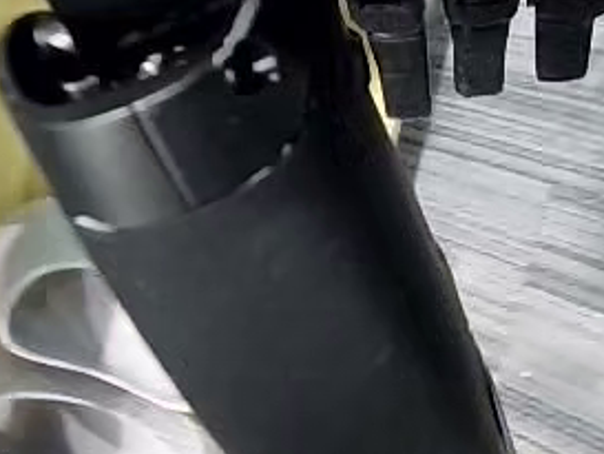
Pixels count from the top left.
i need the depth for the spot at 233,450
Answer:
Approximately 90 mm.
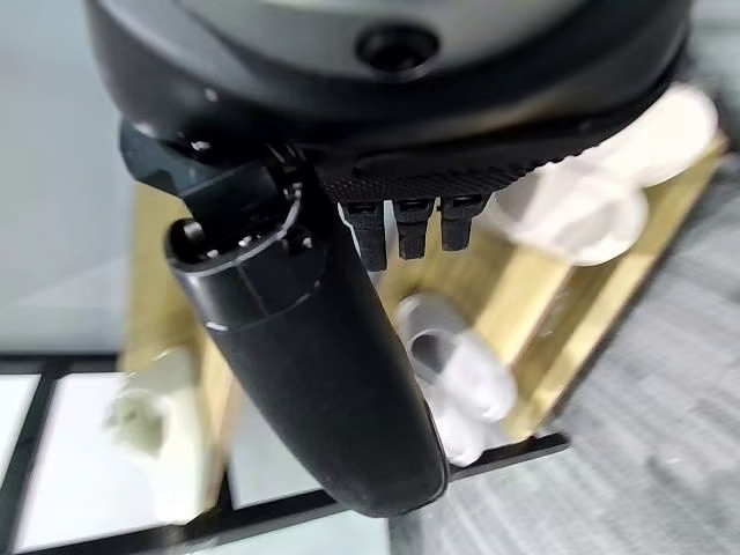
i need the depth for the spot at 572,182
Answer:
Approximately 373 mm.
